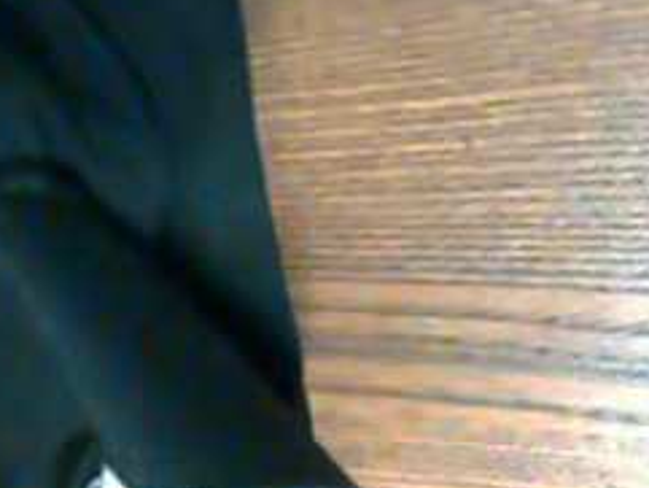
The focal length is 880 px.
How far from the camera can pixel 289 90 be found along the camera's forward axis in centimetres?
17.7

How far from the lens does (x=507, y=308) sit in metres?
0.185

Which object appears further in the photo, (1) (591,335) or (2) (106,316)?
(1) (591,335)

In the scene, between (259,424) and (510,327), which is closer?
(259,424)

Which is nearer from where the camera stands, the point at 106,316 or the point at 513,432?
the point at 106,316

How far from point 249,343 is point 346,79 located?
5.9 cm

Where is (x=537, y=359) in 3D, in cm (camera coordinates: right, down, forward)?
(4.1, 2.3, 18.8)

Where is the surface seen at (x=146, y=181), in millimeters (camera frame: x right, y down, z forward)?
(-36, -12, 173)

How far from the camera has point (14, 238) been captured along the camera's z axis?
16.3 cm

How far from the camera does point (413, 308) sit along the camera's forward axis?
190 mm

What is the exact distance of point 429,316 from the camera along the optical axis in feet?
0.623

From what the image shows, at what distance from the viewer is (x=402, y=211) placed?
0.597 feet

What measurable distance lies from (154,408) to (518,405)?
0.079 metres

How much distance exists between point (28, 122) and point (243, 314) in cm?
6.1

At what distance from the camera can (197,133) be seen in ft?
0.569

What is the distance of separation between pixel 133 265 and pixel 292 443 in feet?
0.149

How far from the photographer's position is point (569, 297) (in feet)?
0.596

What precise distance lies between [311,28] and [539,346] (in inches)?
3.06

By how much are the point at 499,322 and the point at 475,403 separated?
2.0 cm

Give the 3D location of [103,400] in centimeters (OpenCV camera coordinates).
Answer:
(-4.0, 2.9, 15.5)

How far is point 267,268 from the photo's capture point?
18.6 cm
